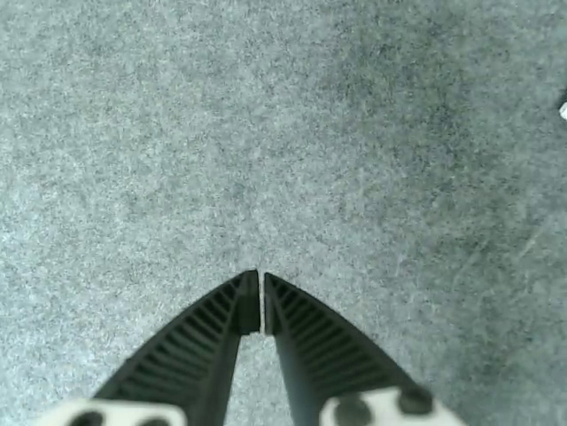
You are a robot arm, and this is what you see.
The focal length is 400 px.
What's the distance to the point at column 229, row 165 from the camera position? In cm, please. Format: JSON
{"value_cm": 25.3}
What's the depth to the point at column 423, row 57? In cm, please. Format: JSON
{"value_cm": 23.6}
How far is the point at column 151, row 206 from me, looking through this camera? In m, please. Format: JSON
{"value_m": 0.261}
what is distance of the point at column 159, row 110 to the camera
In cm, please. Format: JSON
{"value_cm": 25.3}
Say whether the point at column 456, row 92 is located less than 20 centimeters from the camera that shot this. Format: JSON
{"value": false}
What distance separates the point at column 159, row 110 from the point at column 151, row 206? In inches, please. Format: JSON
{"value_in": 2.4}
